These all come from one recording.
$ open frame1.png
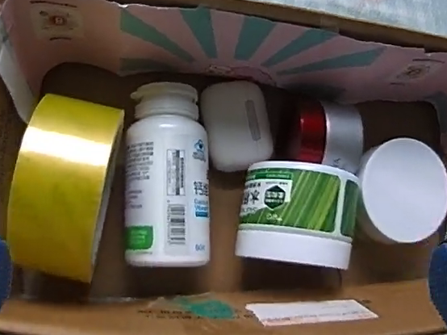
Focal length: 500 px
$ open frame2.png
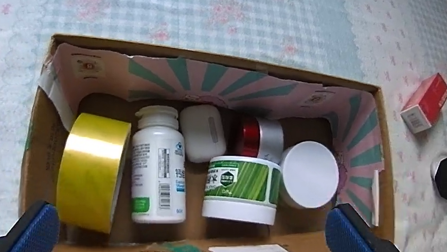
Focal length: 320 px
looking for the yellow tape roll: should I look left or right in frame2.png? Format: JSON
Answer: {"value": "left"}
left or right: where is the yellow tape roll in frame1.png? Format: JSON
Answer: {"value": "left"}
